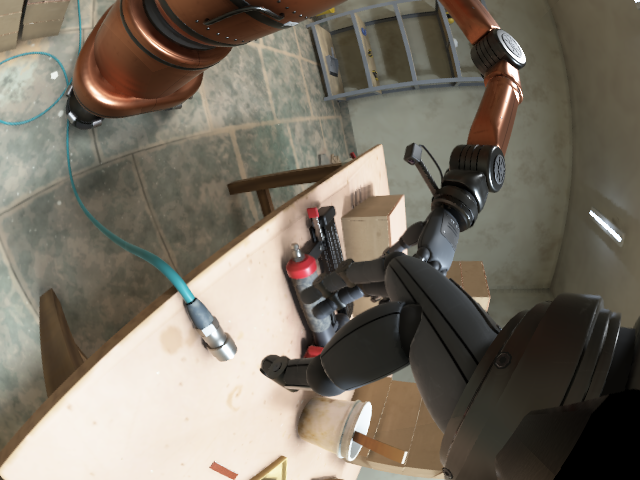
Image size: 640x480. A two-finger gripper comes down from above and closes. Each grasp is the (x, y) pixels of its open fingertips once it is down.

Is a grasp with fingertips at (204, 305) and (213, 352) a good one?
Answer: No

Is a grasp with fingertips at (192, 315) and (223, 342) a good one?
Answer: No

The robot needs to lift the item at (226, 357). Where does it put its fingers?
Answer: [[184, 331], [216, 306]]

